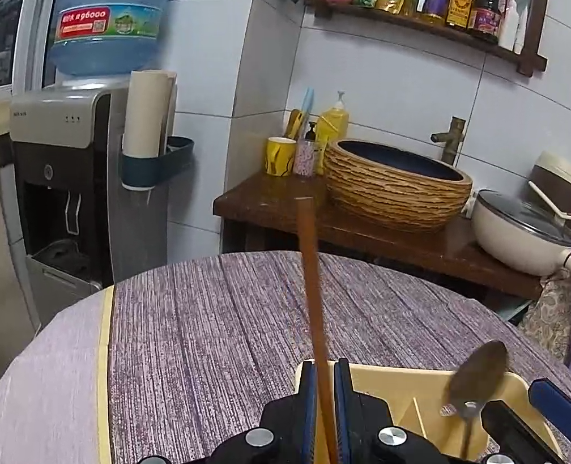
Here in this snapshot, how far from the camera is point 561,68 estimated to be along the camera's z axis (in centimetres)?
77.8

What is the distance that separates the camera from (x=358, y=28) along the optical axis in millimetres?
954

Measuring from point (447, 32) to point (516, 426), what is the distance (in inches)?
40.79

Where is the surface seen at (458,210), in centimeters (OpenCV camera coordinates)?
(40.4, -6.0, 74.8)

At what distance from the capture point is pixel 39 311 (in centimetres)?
79.6

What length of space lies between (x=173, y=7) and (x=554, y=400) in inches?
37.61

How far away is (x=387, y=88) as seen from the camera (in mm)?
1000

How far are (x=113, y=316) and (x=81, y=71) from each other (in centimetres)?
55.3

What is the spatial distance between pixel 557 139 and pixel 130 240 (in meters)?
1.303

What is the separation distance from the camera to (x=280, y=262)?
549mm

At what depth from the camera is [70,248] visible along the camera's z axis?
2.570 ft

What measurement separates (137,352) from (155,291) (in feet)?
0.378

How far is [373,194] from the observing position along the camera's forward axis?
722mm

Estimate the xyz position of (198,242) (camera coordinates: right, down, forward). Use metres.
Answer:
(-0.234, 0.025, 0.917)

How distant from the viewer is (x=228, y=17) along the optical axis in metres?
0.678

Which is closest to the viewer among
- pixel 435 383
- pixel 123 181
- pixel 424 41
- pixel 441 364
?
pixel 435 383

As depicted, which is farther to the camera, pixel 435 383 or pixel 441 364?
pixel 441 364

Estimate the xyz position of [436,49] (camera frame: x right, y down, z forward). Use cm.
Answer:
(44.4, -58.9, 90.7)

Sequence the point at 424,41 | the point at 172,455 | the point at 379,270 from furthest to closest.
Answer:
the point at 424,41, the point at 379,270, the point at 172,455

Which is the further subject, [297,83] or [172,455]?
[297,83]

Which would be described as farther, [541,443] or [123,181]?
[123,181]

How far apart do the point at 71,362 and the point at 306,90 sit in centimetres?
101.7

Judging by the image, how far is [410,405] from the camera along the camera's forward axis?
0.170 metres
